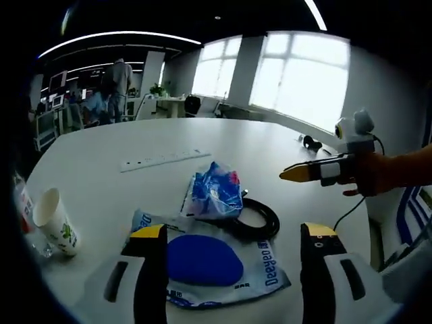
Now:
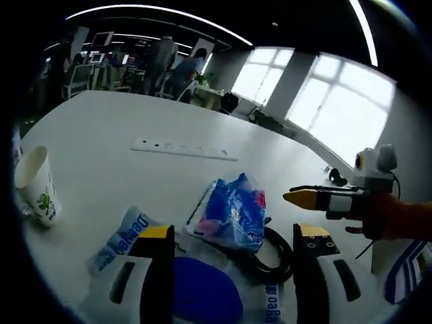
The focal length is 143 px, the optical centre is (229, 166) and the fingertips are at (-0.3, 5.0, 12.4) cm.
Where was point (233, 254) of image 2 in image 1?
[221, 223]
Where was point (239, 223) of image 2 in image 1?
[219, 199]
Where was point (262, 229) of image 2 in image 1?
[240, 199]
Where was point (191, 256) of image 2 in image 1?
[188, 233]
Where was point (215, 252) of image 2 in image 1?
[207, 225]
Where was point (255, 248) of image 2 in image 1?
[236, 213]
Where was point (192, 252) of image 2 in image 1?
[189, 230]
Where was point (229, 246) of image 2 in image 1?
[216, 217]
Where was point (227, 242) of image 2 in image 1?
[213, 215]
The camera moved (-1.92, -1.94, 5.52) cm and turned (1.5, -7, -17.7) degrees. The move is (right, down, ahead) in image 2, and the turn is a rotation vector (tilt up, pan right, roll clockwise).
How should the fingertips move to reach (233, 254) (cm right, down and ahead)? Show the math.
In image 1: (221, 223)
Lens distortion: too large to triangulate
Depth ≈ 15.6 cm
Right of the camera ≈ 0.4 cm
Down from the camera ≈ 11.1 cm
Offset = (right, down, depth) - fingertips = (0.4, 11.1, 15.6) - (-0.3, 5.0, 12.4) = (0.7, 6.1, 3.2) cm
Would closing now pinch that exact spot? no
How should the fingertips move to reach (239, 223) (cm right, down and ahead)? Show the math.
In image 1: (219, 199)
Lens distortion: too large to triangulate
Depth ≈ 18.6 cm
Right of the camera ≈ 1.3 cm
Down from the camera ≈ 7.9 cm
Offset = (right, down, depth) - fingertips = (1.3, 7.9, 18.6) - (-0.3, 5.0, 12.4) = (1.6, 2.9, 6.2) cm
Would closing now pinch that exact spot? no
